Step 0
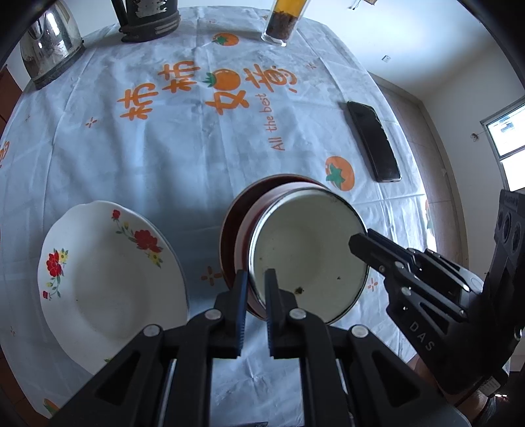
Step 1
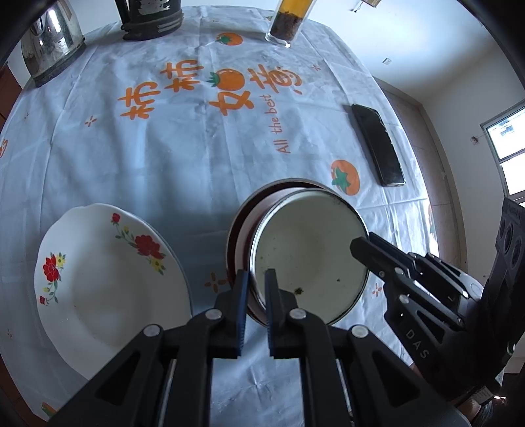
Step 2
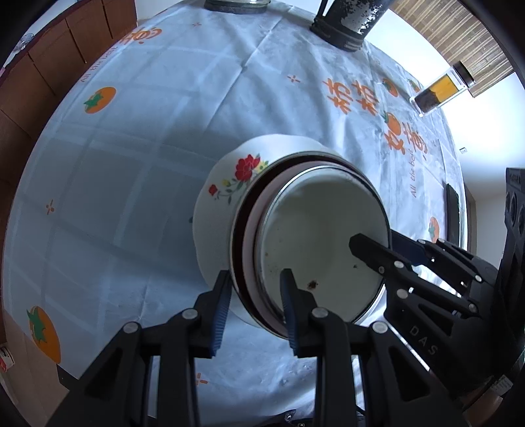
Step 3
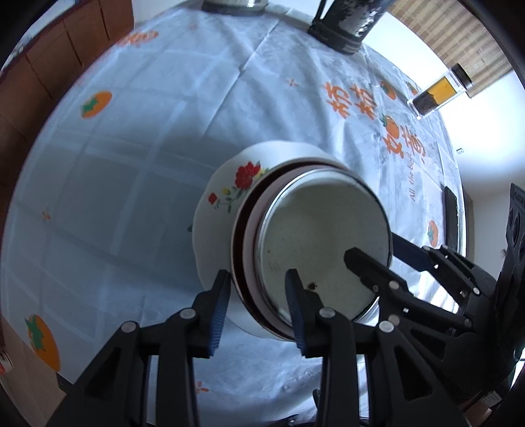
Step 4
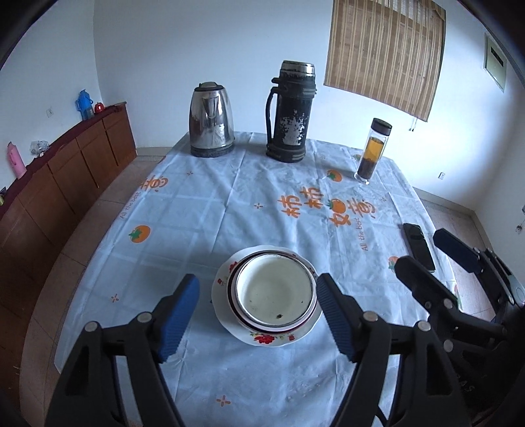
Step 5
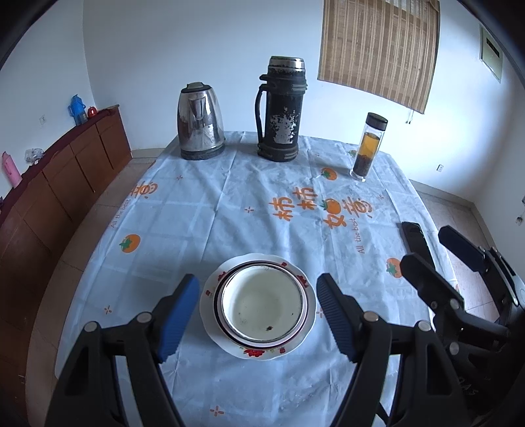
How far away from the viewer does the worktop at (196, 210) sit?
0.470 m
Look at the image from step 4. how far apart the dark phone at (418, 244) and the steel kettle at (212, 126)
0.721 m
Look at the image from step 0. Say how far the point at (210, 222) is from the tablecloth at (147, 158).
0.110 m
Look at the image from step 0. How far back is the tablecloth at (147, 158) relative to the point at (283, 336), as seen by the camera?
0.131 m
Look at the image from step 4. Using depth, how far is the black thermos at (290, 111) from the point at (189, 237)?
0.440 m
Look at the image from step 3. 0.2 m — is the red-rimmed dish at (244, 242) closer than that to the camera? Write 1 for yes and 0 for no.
1
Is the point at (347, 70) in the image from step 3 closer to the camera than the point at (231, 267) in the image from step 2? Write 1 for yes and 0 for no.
0
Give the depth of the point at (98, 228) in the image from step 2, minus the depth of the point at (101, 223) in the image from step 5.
-1.288 m
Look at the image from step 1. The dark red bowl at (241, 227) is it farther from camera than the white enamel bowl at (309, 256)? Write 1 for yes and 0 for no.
0
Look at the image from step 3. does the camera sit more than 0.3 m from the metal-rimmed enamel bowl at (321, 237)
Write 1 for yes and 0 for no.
0
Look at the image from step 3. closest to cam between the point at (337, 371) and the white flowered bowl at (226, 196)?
the point at (337, 371)
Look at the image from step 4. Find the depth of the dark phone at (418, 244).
0.421 m
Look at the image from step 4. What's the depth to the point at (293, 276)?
0.294 m
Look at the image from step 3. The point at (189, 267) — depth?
0.180 m
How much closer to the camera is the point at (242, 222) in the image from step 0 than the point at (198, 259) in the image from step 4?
0.243 m
